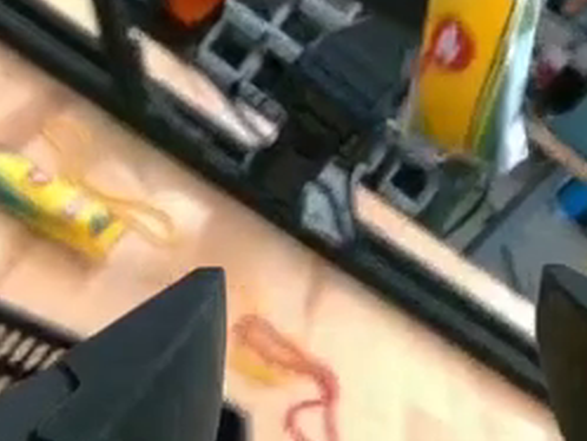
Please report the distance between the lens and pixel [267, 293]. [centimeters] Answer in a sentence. Measured from the camera, pixel [267, 293] is 57.3 cm away.
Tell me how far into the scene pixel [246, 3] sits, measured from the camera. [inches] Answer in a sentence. The depth of pixel [246, 3] is 87.4 in.
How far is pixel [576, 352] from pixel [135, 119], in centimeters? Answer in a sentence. The direct distance between pixel [576, 352] and pixel [135, 119] works out to 56.2 cm.
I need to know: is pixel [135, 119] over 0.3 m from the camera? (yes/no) yes
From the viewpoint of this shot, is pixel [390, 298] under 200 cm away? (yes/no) yes
